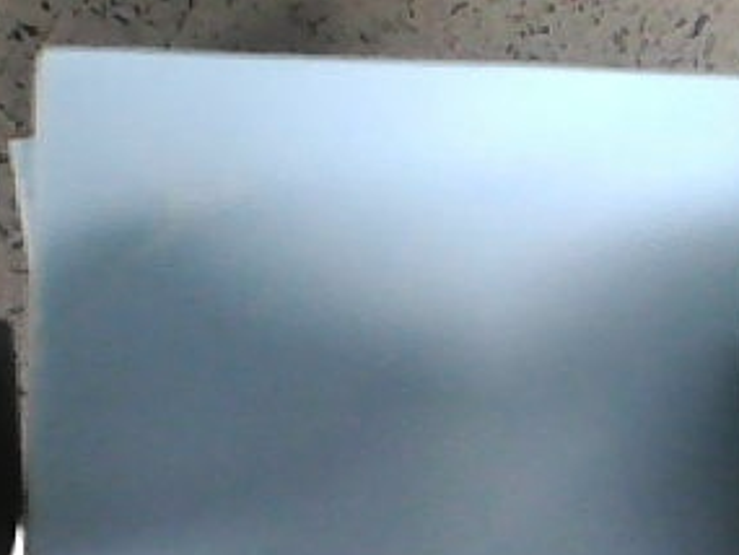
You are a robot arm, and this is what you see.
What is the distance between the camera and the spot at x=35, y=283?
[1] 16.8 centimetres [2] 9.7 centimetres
2
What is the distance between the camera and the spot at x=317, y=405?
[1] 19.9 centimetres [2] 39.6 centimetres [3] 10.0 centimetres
3
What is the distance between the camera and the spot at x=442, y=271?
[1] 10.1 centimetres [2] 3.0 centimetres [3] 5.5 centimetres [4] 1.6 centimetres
1
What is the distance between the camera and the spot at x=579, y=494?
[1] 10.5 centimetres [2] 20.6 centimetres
1
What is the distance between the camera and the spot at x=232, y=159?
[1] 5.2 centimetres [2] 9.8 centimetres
2
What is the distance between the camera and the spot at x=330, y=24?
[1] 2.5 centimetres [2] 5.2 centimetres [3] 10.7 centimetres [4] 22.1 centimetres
4
